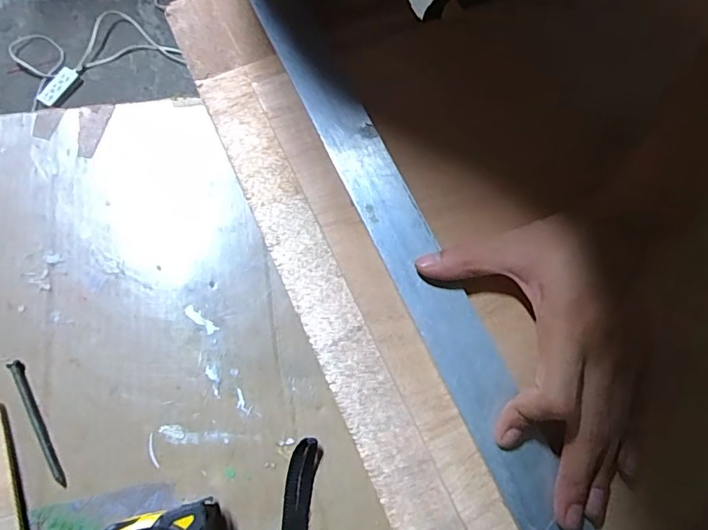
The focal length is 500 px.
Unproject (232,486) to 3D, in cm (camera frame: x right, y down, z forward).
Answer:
(-6.9, 12.7, 28.2)

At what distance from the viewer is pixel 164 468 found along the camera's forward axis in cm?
28.3

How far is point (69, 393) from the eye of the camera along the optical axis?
0.294 metres

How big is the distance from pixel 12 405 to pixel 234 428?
0.423 ft

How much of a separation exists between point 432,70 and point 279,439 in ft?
0.942

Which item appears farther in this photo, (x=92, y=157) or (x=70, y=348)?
(x=92, y=157)

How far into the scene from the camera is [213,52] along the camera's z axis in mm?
368

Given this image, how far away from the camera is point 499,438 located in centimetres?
27.4

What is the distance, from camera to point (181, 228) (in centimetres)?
33.1

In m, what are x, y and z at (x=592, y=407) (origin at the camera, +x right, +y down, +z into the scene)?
(0.125, 0.075, 0.262)

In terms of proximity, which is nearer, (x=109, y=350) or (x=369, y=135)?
(x=109, y=350)

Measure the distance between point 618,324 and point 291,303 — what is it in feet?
0.623

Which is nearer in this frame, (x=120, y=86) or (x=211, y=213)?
(x=211, y=213)

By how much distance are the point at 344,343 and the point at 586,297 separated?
0.461 ft

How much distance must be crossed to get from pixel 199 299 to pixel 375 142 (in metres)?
0.155

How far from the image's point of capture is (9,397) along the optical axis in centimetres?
28.9

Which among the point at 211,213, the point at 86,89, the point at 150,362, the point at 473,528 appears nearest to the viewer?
the point at 473,528

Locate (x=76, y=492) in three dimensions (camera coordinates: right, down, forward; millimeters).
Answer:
(-155, 128, 276)

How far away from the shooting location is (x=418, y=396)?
0.289 metres

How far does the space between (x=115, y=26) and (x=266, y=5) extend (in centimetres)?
119.3

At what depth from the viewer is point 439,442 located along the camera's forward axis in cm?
28.2

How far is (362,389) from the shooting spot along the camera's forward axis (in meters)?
0.297

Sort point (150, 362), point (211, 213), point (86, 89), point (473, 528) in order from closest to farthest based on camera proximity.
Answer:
1. point (473, 528)
2. point (150, 362)
3. point (211, 213)
4. point (86, 89)
